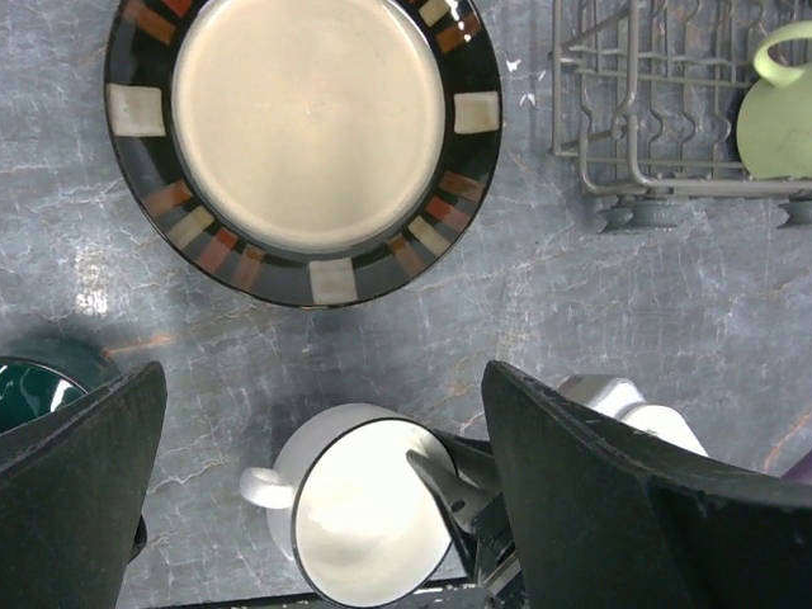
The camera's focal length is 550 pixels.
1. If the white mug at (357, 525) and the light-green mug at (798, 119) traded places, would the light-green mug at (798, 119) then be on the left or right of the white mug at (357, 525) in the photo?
Left
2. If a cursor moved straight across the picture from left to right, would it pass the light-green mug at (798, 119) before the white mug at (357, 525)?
No
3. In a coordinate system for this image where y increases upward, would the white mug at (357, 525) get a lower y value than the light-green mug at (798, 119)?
Yes
